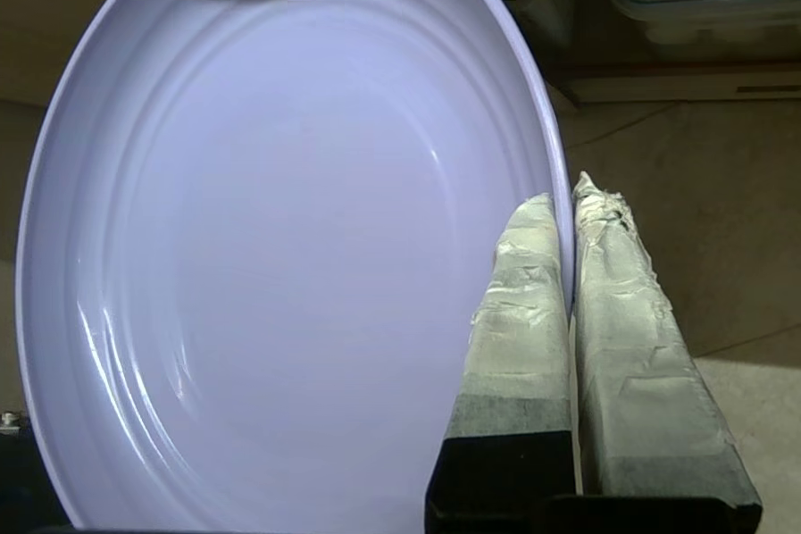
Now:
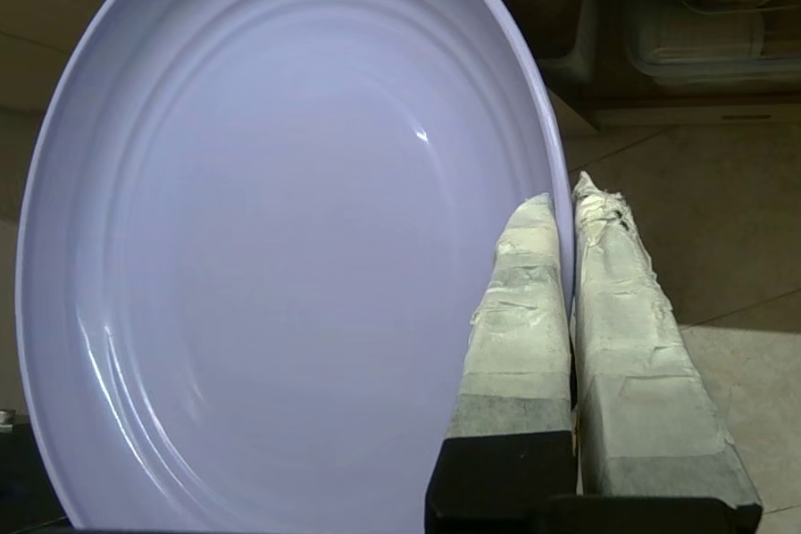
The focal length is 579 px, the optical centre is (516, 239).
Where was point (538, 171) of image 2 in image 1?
moved
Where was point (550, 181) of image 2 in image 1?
moved
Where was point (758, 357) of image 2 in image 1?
[778, 400]
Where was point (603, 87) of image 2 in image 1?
[584, 51]
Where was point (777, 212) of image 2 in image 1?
out of view
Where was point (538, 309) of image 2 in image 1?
moved
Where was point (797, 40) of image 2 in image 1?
out of view
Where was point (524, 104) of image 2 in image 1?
moved
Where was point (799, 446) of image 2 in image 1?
out of view
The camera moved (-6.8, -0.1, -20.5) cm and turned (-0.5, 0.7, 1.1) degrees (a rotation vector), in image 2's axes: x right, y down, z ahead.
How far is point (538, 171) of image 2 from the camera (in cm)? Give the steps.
Match in image 1: it moved, so can't triangulate
Depth by eye ≈ 13.5 cm
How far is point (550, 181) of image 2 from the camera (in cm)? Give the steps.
Match in image 1: it moved, so can't triangulate
Depth by eye ≈ 12.4 cm
